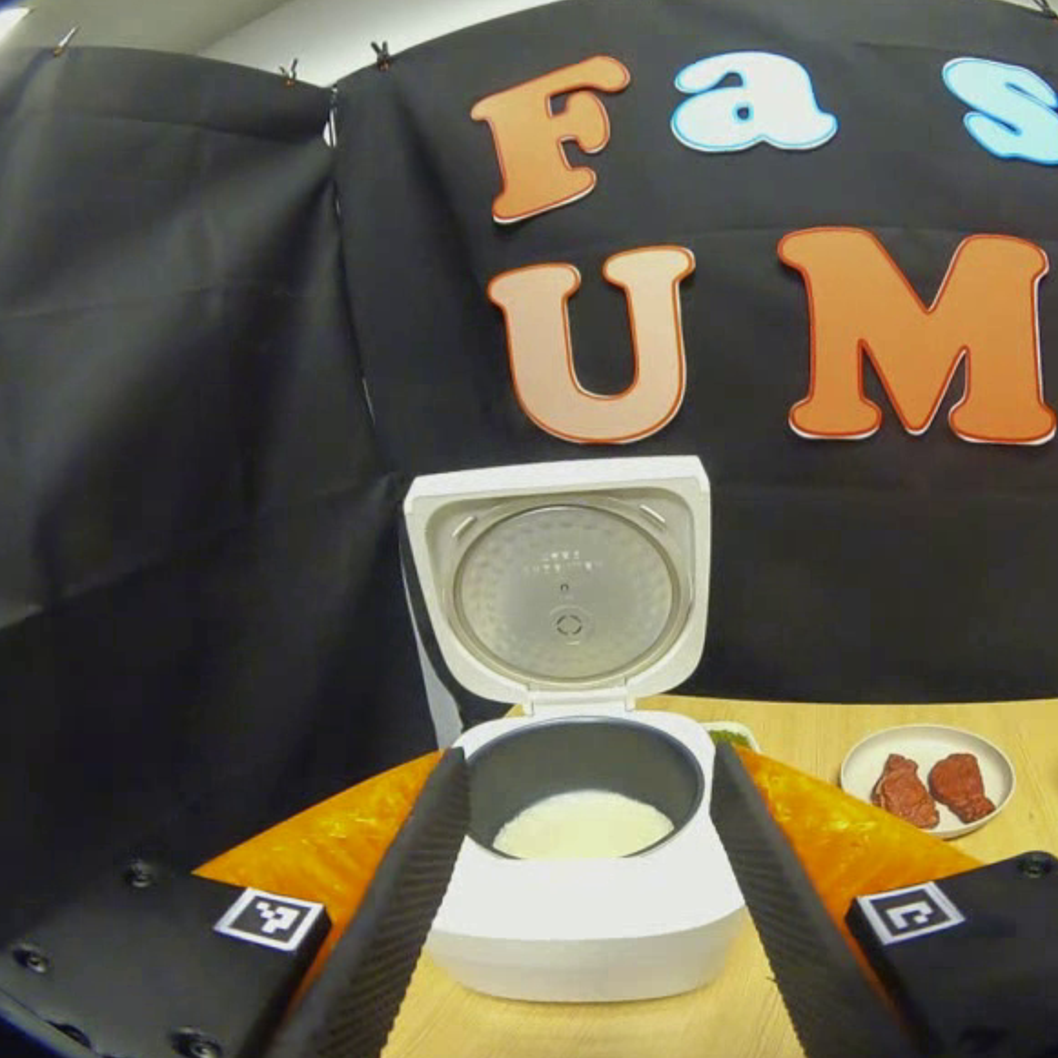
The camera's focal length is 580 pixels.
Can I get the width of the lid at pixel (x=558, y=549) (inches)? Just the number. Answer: 9.3
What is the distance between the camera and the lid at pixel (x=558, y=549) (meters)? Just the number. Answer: 0.457
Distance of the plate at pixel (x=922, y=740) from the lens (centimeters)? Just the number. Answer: 55.3
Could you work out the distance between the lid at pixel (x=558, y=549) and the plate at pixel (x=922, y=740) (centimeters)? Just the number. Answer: 50.3
